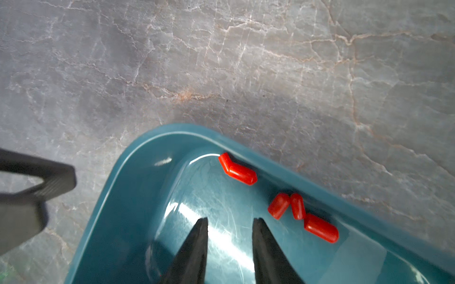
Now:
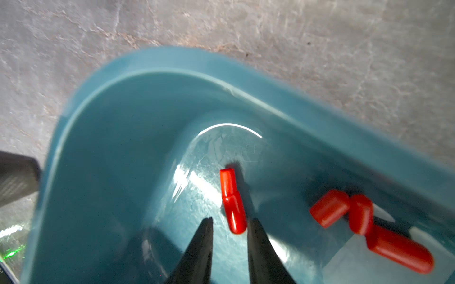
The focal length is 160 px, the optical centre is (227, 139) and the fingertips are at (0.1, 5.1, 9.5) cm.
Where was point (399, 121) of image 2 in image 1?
[316, 141]
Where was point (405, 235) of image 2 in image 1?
[323, 218]
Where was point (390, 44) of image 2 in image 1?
[306, 98]
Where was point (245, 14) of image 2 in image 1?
[226, 77]
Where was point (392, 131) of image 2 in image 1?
[313, 148]
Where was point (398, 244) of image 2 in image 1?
[319, 224]
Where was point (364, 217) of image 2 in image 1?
[299, 208]
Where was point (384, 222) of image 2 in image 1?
[311, 210]
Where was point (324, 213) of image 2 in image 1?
[275, 210]
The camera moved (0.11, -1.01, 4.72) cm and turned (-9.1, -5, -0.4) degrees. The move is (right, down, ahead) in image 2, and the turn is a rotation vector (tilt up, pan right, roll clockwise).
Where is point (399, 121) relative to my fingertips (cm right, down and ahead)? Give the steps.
In image 1: (316, 141)
Lens distortion: small
Corrected for the turn = (316, 141) rotated by (9.1, 5, 0.4) degrees = (336, 116)
Parallax in x = 336 - 399 = -63 px
Pixels from centre = 336 - 227 = 109 px
Depth = (focal length * move right - pixels from centre * move ahead) / parallax = (160 * 0.11 - 109 * 4.72) / (-63) = (17.6 - 514.48) / (-63) = -496.88 / (-63) = 7.9 cm
Right of the camera = (x - centre x) * depth / focal length = (399 - 227) * 7.9 / 160 = 8.5 cm
Down from the camera = (y - centre y) * depth / focal length = (121 - 139) * 7.9 / 160 = -0.9 cm
From the fingertips = (right, down, depth) - fingertips = (8.5, -0.9, 7.9) - (0.1, 5.1, 9.5) = (8.4, -6.0, -1.6) cm
Between the fingers? no
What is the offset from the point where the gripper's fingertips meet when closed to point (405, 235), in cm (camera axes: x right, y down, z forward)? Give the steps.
In image 1: (323, 218)
Lens distortion: small
Corrected for the turn = (323, 218) rotated by (9.1, 5, 0.4) degrees = (336, 193)
Parallax in x = 336 - 405 = -69 px
Pixels from centre = 336 - 227 = 109 px
Depth = (focal length * move right - pixels from centre * move ahead) / parallax = (160 * 0.11 - 109 * 4.72) / (-69) = (17.6 - 514.48) / (-69) = -496.88 / (-69) = 7.2 cm
Right of the camera ≈ 8.0 cm
Down from the camera ≈ 4.1 cm
From the fingertips = (right, down, depth) - fingertips = (8.0, 4.1, 7.2) - (0.1, 5.1, 9.5) = (7.9, -1.0, -2.3) cm
Between the fingers? no
